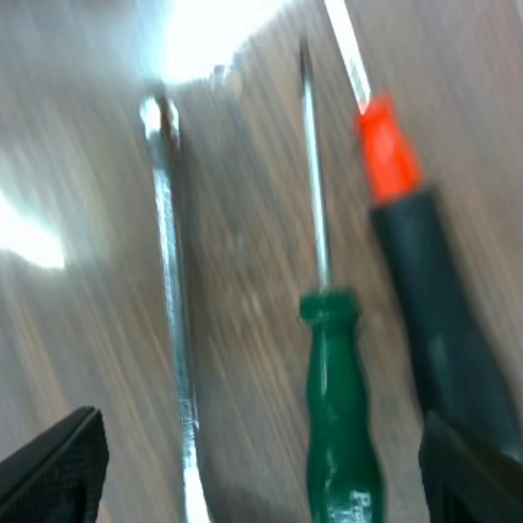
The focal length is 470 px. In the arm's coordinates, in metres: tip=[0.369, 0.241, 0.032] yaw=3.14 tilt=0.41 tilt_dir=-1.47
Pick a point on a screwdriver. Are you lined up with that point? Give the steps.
Screwdriver: at (345, 474)
Going straight down, the gripper lands at: (270, 379)
Offset right in the picture: about 0.019 m
Offset up in the picture: about -0.016 m
Picture right, in the arm's axes = (cos(yaw), sin(yaw)) = (cos(3.14), sin(3.14)) = (-1.000, 0.002)
Picture up, in the arm's axes = (-sin(yaw), cos(yaw)) = (-0.002, -1.000)
Move = offset right * picture right + offset up * picture up = 0.019 * (-1.000, 0.002) + (-0.016) * (-0.002, -1.000) = (-0.019, 0.016) m
New position = tip + move = (0.369, 0.241) + (-0.019, 0.016) = (0.350, 0.257) m
Distance to move = sqrt((-0.019)^2 + 0.016^2) = 0.025 m
Lined up (within 0.02 m)? 0.025 >= 0.02, so no
